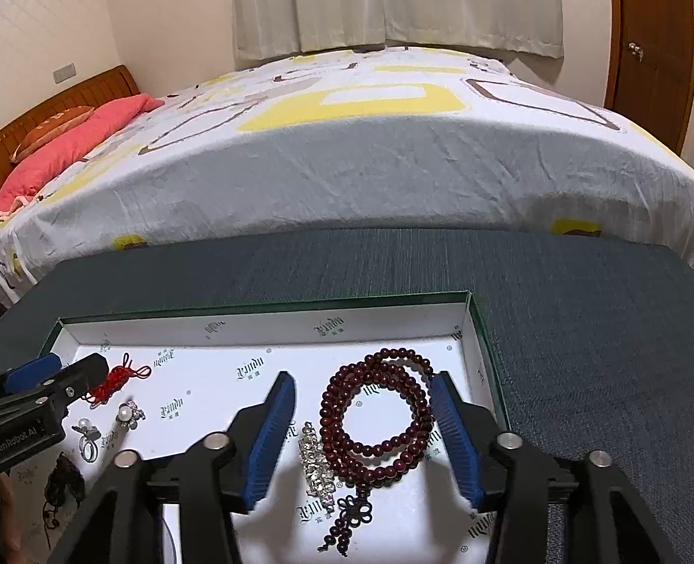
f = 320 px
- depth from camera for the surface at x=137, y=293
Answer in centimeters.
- 28.3 centimeters
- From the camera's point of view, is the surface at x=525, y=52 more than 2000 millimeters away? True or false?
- False
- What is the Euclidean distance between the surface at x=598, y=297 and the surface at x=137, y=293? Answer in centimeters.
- 42.7 centimeters
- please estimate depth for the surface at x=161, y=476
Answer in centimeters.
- 6.4 centimeters
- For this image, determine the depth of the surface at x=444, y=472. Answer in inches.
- 4.9 inches
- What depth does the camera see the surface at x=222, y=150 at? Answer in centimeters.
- 31.4 centimeters
